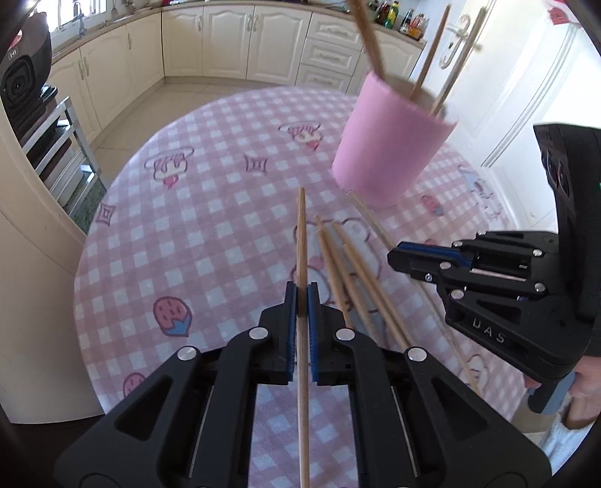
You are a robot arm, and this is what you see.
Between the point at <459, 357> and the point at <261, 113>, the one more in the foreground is the point at <459, 357>.
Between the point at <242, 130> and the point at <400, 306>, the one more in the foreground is the point at <400, 306>.
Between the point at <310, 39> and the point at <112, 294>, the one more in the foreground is the point at <112, 294>.
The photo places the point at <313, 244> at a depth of 18.0 centimeters.
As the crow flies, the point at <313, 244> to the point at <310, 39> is 169.9 centimeters.
